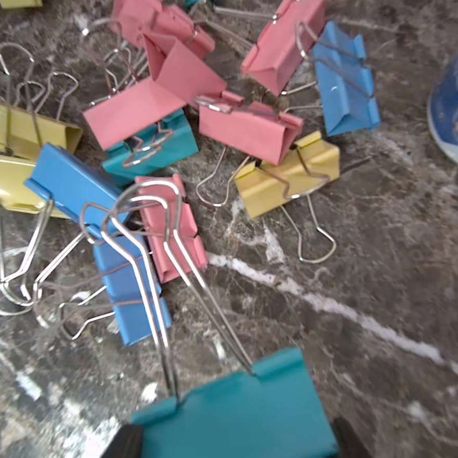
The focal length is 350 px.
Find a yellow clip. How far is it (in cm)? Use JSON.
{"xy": [261, 188], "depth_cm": 17.0}
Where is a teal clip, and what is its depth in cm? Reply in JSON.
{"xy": [179, 145], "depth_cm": 19.2}
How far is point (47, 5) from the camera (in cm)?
24.2
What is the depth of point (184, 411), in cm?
9.2
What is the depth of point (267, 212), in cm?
18.8
